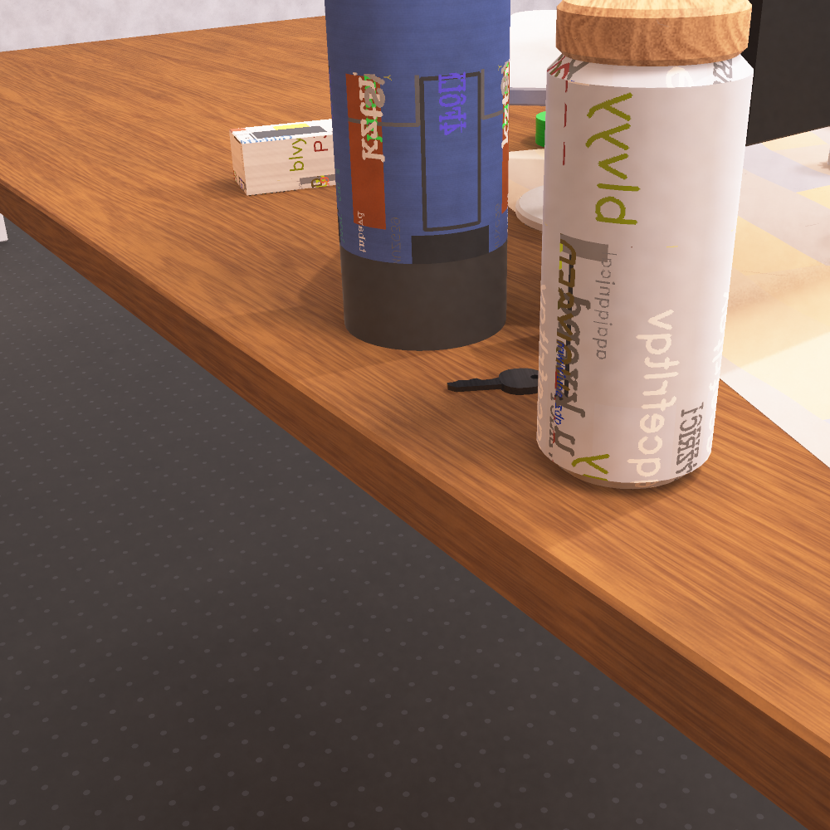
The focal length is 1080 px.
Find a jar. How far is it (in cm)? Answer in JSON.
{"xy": [639, 232], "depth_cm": 31.9}
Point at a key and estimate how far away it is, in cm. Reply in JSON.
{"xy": [504, 383], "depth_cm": 43.5}
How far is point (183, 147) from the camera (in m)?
0.833
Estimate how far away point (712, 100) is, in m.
0.304
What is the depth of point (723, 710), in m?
0.284
